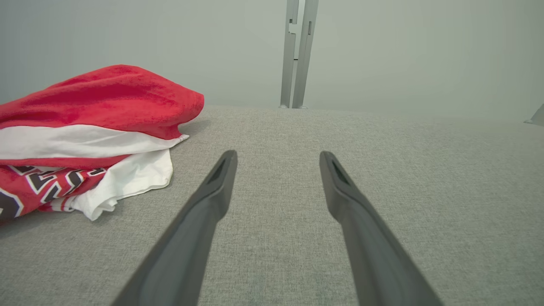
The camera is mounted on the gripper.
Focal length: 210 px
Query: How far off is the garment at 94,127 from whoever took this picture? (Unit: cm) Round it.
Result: 21 centimeters
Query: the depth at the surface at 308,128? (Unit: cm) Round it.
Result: 35 centimeters
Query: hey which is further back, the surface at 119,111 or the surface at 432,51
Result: the surface at 432,51
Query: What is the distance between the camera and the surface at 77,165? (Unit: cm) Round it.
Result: 20 centimeters
